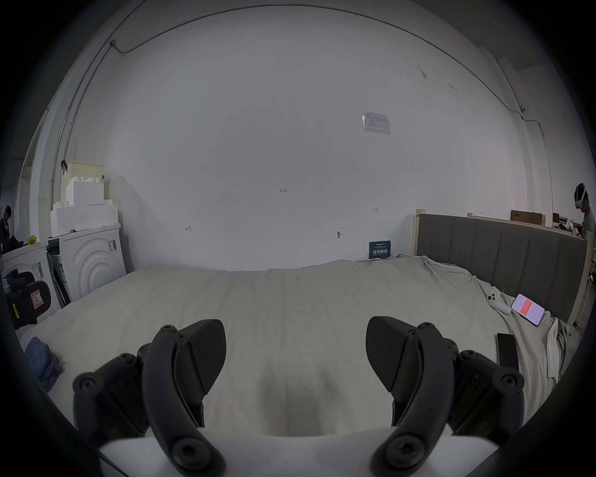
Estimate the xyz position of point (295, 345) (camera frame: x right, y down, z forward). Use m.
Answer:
(-0.008, 0.272, 0.400)

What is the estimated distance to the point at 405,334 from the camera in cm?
7.0

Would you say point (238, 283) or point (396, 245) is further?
point (396, 245)

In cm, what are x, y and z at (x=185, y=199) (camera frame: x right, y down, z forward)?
(-72.9, -25.6, 97.7)

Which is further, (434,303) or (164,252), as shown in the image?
(164,252)

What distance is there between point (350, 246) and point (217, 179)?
951 mm

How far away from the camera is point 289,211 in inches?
41.49

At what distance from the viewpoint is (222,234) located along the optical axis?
40.80 inches

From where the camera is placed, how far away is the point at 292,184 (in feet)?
3.384

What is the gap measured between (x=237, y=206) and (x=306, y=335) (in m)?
0.837

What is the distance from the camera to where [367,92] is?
3.142ft

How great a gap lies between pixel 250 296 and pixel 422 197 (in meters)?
1.352

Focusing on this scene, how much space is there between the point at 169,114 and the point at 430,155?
2.054 metres

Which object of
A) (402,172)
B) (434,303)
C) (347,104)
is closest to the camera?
(434,303)

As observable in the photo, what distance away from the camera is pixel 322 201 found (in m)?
1.064

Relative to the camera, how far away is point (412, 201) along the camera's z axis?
3.670 feet

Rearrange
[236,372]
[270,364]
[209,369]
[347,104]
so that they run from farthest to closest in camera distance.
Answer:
1. [347,104]
2. [270,364]
3. [236,372]
4. [209,369]

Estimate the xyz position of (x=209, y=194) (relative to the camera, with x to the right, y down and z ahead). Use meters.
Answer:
(-0.555, -0.277, 0.989)

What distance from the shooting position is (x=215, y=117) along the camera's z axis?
90.3 cm

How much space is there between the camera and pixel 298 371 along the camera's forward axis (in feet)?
1.034

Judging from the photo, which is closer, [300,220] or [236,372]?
[236,372]

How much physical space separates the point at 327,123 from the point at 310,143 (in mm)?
195

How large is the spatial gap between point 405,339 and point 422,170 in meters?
1.487
